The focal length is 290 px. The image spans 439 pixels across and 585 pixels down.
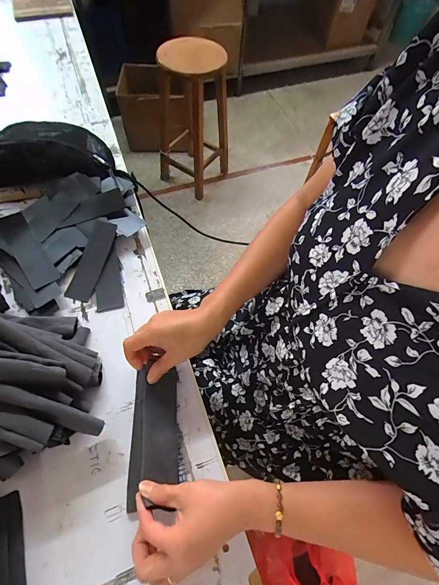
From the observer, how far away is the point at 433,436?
0.197m

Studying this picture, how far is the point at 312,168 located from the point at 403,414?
1.529 metres

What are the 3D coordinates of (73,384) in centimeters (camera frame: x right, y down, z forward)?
(-19.7, 12.4, 39.7)

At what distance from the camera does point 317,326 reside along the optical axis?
0.892ft

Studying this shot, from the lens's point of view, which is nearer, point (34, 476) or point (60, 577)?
point (60, 577)

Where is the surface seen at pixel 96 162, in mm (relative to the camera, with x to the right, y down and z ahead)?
(-245, -260, 585)

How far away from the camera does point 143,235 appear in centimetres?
56.4

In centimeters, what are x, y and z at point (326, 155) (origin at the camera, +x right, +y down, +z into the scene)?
(52.8, -67.9, 145.0)

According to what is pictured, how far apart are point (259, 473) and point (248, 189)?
62.08 inches

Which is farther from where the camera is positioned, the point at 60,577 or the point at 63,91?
the point at 63,91

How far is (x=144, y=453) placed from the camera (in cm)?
38.0

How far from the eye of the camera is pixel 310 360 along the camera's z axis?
10.70 inches

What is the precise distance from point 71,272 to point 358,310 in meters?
0.467

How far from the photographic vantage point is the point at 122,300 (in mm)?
504

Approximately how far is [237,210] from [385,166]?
1464 millimetres

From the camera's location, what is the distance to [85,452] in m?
0.396

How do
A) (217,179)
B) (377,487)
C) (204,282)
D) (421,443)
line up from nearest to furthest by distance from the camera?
1. (421,443)
2. (377,487)
3. (204,282)
4. (217,179)

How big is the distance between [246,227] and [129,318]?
1.220m

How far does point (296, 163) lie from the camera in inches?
70.69

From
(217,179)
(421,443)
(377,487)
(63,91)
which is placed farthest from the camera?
(217,179)

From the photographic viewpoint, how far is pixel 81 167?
0.565 meters

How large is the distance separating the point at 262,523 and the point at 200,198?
1543 mm

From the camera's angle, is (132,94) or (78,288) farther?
(132,94)
